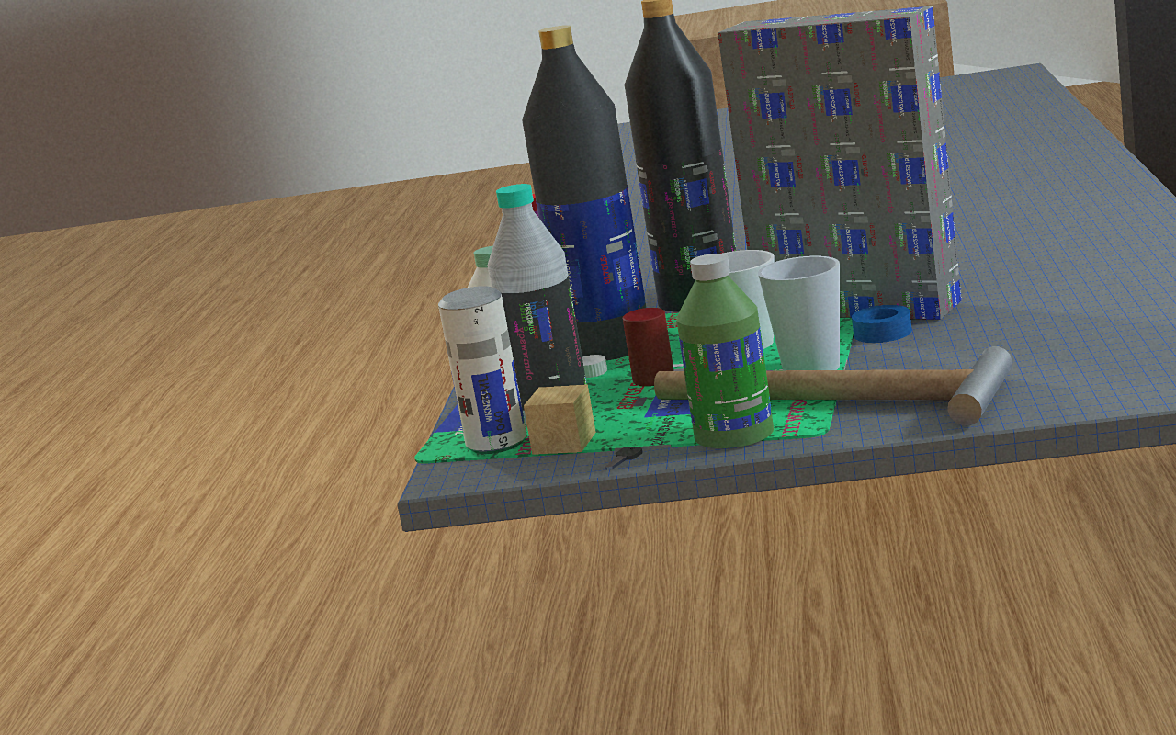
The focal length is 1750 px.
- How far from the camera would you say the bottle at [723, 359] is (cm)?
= 137
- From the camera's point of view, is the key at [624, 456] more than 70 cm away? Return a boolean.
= true
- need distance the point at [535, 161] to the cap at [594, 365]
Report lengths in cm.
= 20
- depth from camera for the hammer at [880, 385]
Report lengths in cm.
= 143
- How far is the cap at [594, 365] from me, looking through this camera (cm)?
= 162
